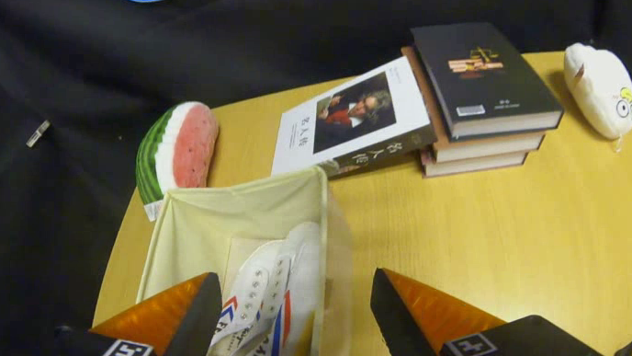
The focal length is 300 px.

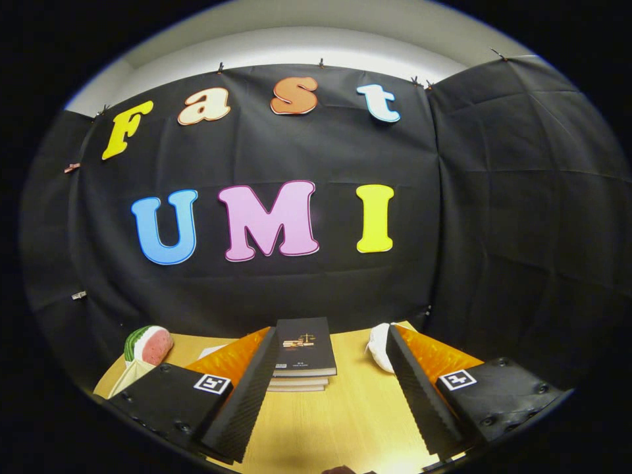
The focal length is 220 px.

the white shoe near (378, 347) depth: 19.5 inches.
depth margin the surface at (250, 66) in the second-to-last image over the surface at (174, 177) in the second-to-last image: 8.7 inches.
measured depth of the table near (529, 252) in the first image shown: 12.7 inches.
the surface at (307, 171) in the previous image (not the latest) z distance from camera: 11.4 inches.
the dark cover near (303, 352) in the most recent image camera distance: 19.0 inches.
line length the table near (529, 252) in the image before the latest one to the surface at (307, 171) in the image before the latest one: 12.8 inches.
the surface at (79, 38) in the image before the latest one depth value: 20.9 inches.
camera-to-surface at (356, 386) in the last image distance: 17.3 inches.
